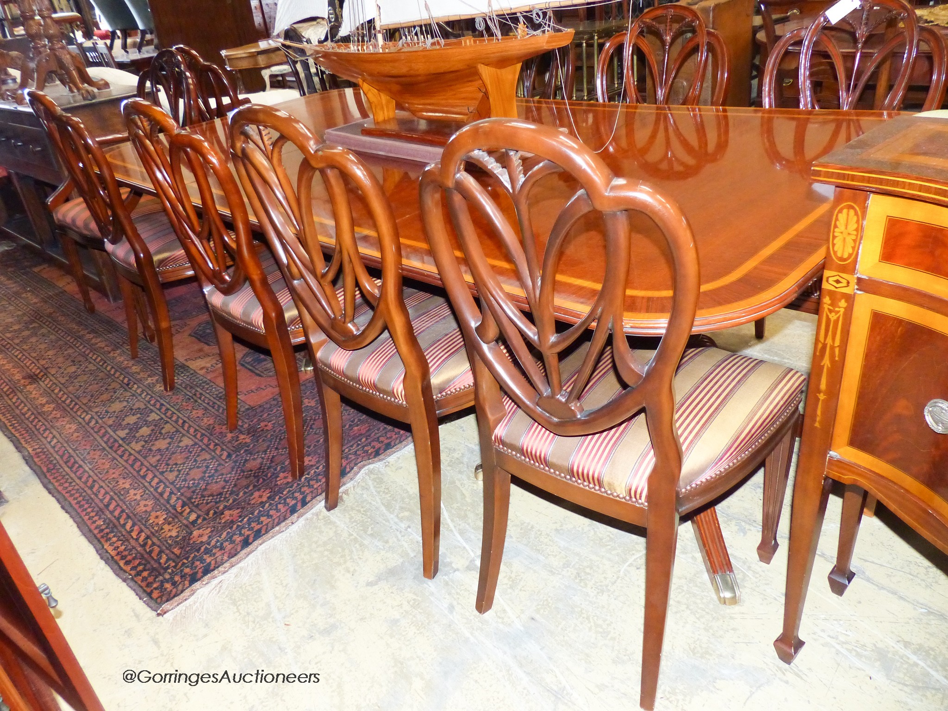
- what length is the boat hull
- About 2.8 feet.
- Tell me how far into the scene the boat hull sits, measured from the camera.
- Its depth is about 9.3 feet.
